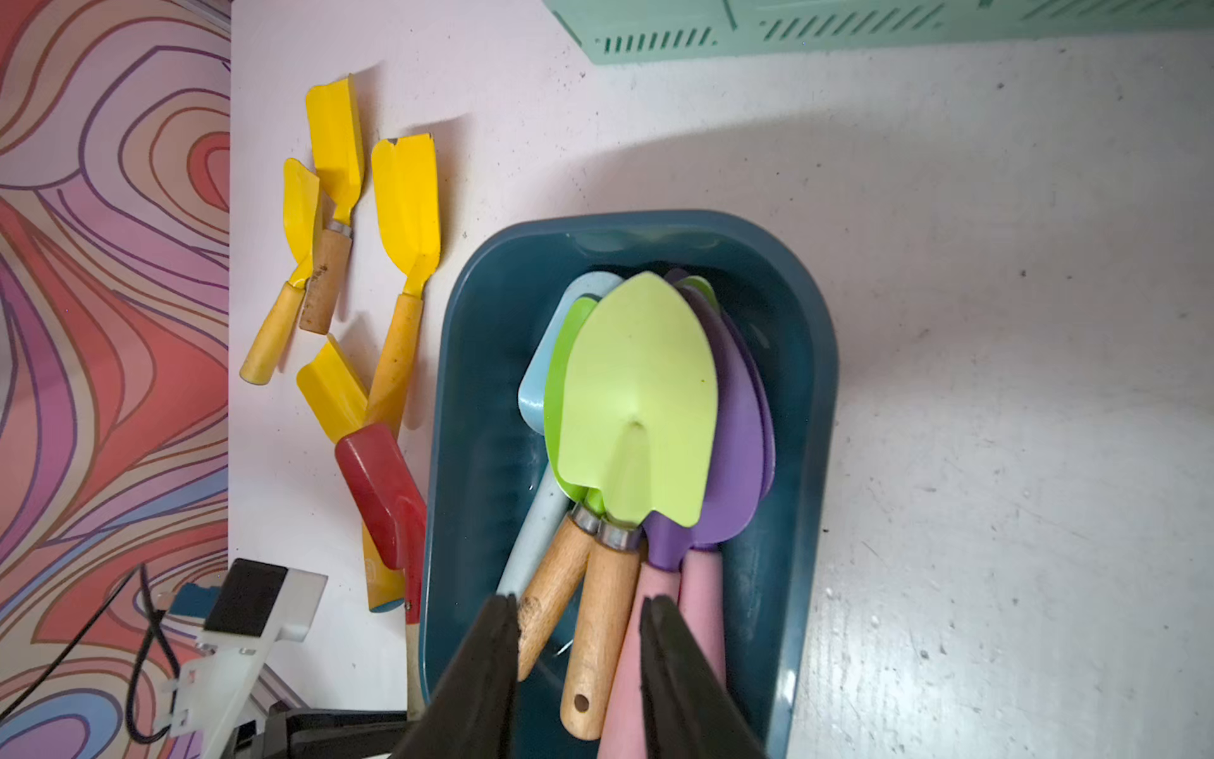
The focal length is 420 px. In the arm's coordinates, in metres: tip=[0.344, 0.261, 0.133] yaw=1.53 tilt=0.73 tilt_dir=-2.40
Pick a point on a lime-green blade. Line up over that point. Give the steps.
Lime-green blade: pixel (638, 409)
Where the gripper would land: (713, 517)
Gap right in the picture ~ -0.031 m
Gap up in the picture ~ 0.041 m
Picture right, in the arm's axes = (cos(yaw), sin(yaw)) = (cos(1.53), sin(1.53)) = (0.041, 0.999)
Picture up, in the arm's axes = (-sin(yaw), cos(yaw)) = (-0.999, 0.041)
Move = gap right * picture right + gap up * picture up = -0.031 * (0.041, 0.999) + 0.041 * (-0.999, 0.041) = (-0.042, -0.029) m
Goal = tip + move = (0.344, 0.261) + (-0.042, -0.029) = (0.302, 0.232) m
Length of the move = sqrt((-0.042)**2 + (-0.029)**2) = 0.051 m
Lined up before moving (within 0.02 m)? 0.051 >= 0.02, so no
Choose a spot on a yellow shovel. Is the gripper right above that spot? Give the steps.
Yellow shovel: pixel (402, 162)
Where the gripper would land: (713, 517)
Gap right in the picture ~ -0.215 m
Gap up in the picture ~ 0.197 m
Picture right, in the arm's axes = (cos(yaw), sin(yaw)) = (cos(1.53), sin(1.53)) = (0.041, 0.999)
Picture up, in the arm's axes = (-sin(yaw), cos(yaw)) = (-0.999, 0.041)
Move = gap right * picture right + gap up * picture up = -0.215 * (0.041, 0.999) + 0.197 * (-0.999, 0.041) = (-0.206, -0.207) m
Goal = tip + move = (0.344, 0.261) + (-0.206, -0.207) = (0.138, 0.054) m
Length of the move = sqrt((-0.206)**2 + (-0.207)**2) = 0.292 m
Lined up (within 0.02 m)? 0.292 >= 0.02, so no
